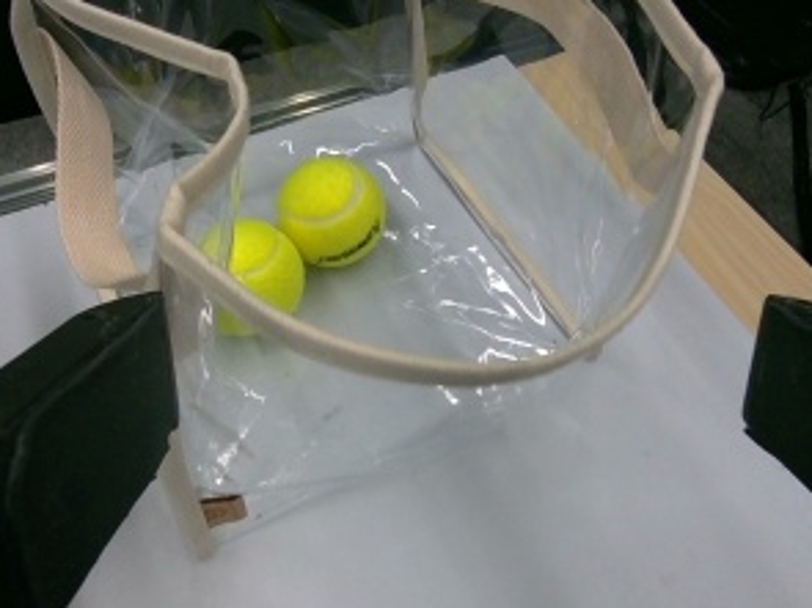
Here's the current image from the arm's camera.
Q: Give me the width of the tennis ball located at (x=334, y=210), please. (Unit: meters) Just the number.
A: 0.065
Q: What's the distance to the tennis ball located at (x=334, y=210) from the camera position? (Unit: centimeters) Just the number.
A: 35.5
